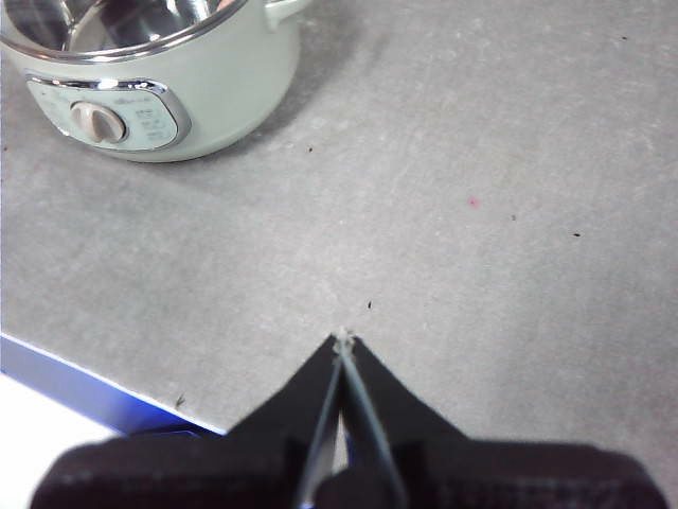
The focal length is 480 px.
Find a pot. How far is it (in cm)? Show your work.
Pixel: (146, 80)
Edge pixels: (27, 81), (290, 81)
Apparent size = 290 − 27 = 263 px
Physical size ≈ 20.3 cm
Distance = focal length × physical size / apparent size = 480 × 20.3 / 263 = 37.0 cm
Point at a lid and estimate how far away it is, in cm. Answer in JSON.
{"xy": [78, 31], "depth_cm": 42.9}
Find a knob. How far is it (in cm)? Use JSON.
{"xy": [100, 122], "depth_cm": 35.7}
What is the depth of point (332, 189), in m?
0.431
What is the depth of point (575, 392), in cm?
34.8
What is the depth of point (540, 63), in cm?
48.0
